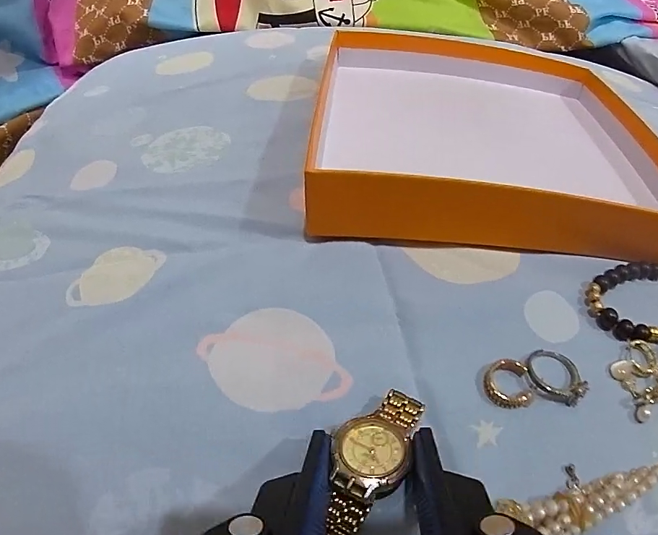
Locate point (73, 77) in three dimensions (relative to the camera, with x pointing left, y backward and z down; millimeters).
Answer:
(329, -467, -252)

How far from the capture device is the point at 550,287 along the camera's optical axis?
16.6 centimetres

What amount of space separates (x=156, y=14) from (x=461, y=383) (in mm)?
512

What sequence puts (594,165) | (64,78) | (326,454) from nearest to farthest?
(326,454), (594,165), (64,78)

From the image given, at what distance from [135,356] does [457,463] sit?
0.11 meters

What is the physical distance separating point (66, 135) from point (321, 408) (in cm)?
26.6

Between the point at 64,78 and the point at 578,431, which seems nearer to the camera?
the point at 578,431

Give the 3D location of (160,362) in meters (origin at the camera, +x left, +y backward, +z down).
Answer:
(0.058, -0.143, 0.031)

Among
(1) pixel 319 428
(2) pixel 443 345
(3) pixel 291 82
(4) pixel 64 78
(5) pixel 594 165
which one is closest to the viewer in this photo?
(1) pixel 319 428

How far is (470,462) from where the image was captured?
0.12 m

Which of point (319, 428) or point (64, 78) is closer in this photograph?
point (319, 428)

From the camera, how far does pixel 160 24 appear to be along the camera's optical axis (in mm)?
437

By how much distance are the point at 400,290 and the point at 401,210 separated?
0.101 ft

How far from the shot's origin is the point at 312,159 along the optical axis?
16.9cm

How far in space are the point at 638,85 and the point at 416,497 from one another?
1.726ft

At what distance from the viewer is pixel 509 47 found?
40.1 cm

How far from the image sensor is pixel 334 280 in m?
0.17

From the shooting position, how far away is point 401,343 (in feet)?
0.49

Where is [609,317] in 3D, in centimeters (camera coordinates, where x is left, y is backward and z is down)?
(-11.0, -15.0, 1.7)

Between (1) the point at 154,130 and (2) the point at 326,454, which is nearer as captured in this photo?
(2) the point at 326,454

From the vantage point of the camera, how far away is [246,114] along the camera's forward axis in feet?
0.87

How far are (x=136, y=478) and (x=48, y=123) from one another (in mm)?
296

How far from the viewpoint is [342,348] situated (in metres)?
0.15
